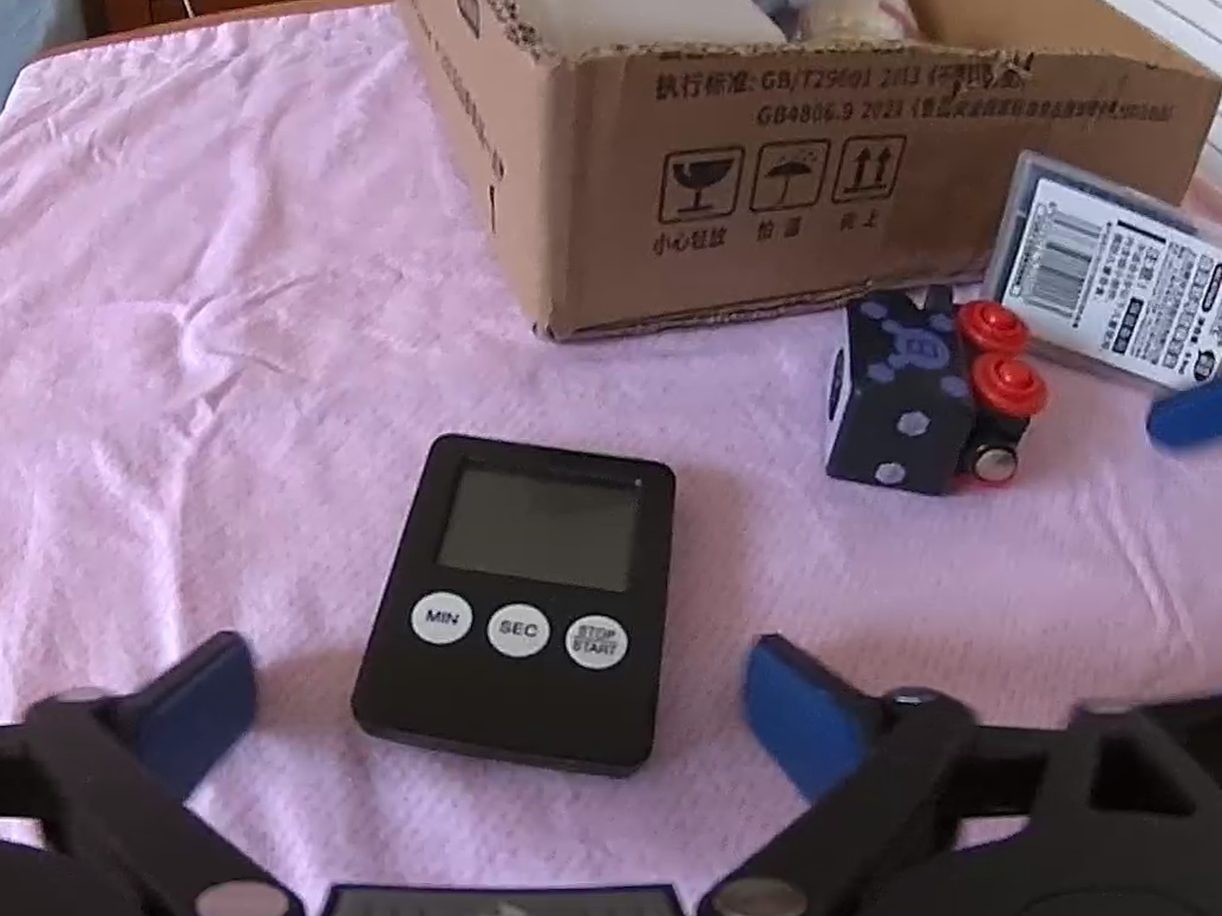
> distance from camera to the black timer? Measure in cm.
15.4
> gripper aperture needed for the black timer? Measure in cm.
5.1
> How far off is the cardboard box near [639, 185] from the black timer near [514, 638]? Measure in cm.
10.2
